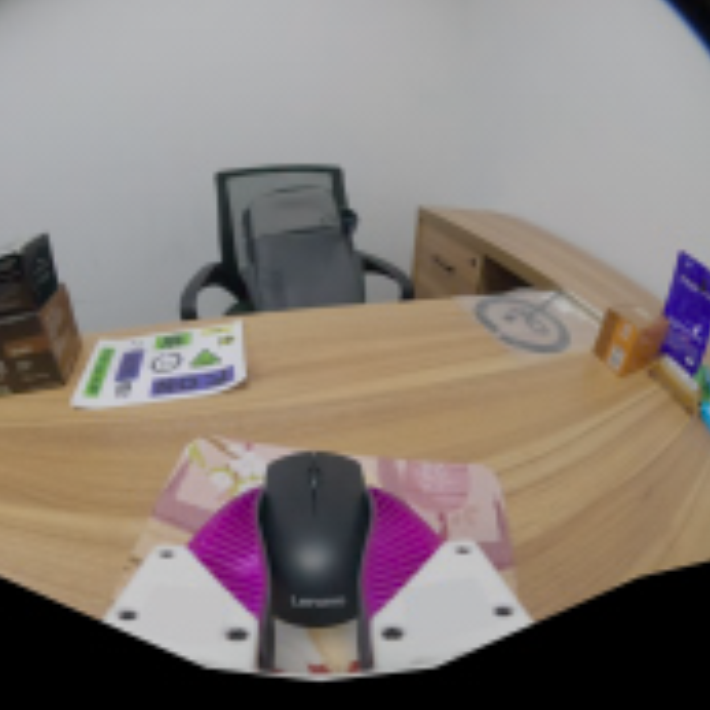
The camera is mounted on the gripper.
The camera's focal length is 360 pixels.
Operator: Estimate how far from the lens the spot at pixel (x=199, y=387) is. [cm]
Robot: 32.8 cm.
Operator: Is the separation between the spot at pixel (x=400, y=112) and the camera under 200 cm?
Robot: Yes.
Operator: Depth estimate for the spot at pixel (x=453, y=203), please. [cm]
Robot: 164.1 cm.
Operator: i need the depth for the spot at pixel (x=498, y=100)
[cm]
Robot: 122.0 cm.
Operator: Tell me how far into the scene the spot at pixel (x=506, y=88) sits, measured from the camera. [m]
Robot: 1.137 m.
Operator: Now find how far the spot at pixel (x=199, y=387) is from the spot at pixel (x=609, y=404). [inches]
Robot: 18.5 in.
